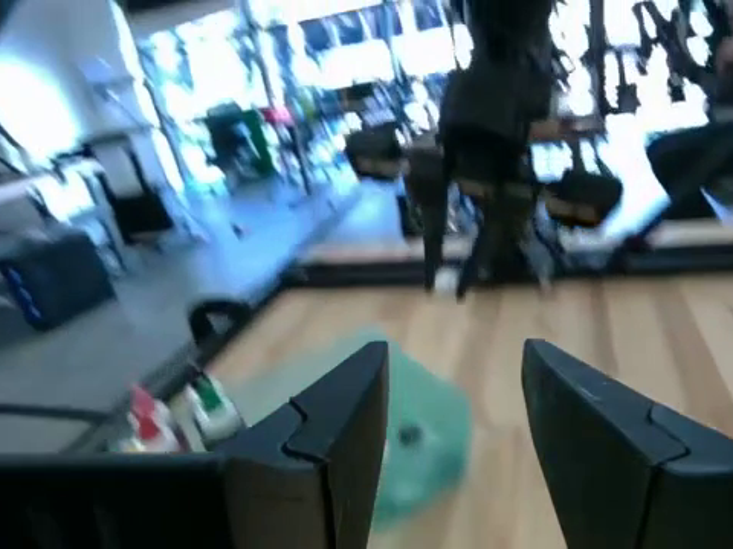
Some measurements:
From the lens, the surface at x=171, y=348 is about 2.58 metres away.
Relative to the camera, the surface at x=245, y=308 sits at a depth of 0.73 metres.
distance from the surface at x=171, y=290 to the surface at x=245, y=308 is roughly 2.84 metres
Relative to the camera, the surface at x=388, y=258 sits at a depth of 0.84 metres.
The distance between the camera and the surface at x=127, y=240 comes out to 3.95 metres.
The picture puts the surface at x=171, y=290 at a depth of 3.35 metres.
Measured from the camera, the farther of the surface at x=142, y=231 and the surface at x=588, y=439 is the surface at x=142, y=231.
